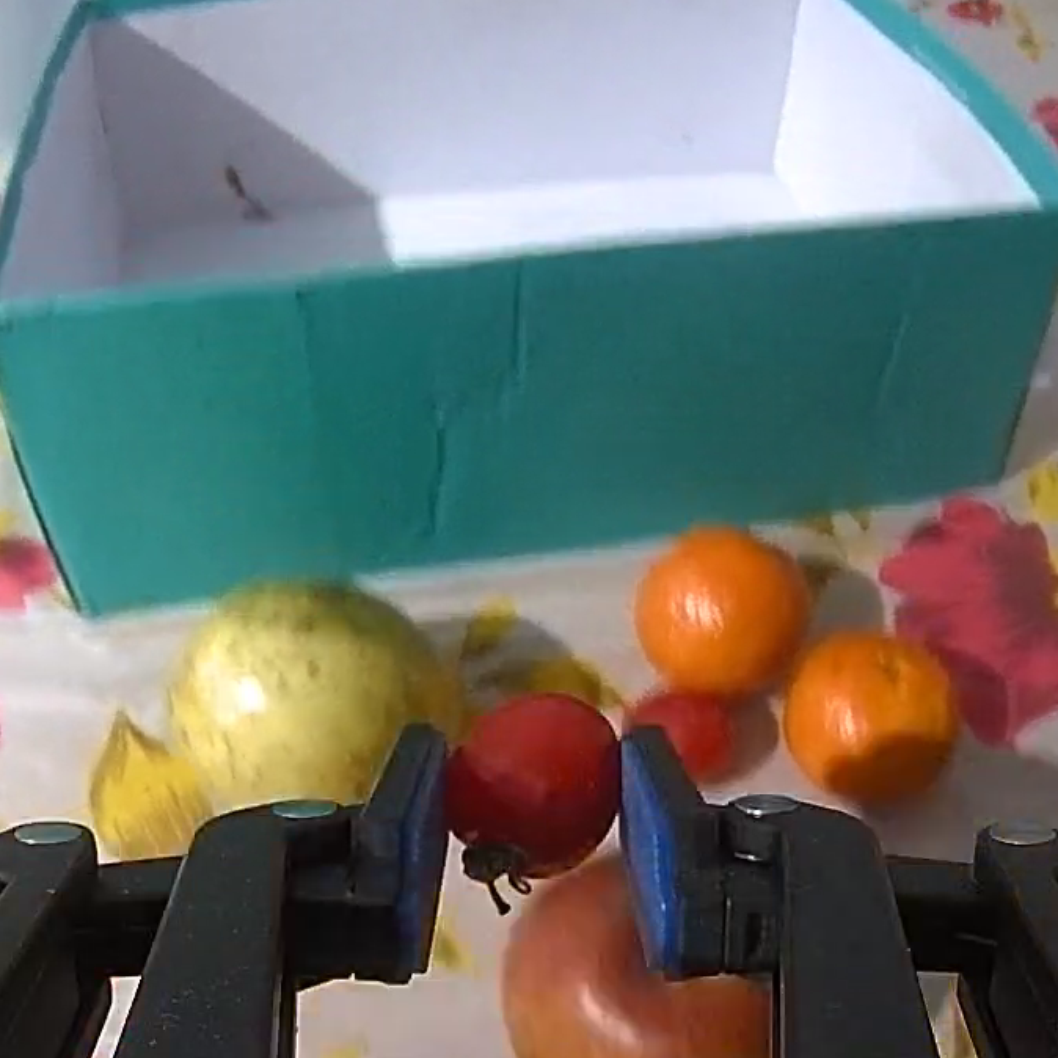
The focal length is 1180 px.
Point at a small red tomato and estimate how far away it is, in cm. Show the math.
Location: (534, 769)
Endpoints: (532, 696), (532, 878)
Size in pixels = 878 − 696 = 182 px
Real size ≈ 2.3 cm
Depth = focal length × real size / size in pixels = 1180 × 2.3 / 182 = 14.9 cm
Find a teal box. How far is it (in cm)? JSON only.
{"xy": [561, 324], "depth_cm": 27.6}
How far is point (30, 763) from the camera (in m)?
0.29
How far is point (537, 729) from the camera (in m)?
0.14
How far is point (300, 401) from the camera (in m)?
0.28
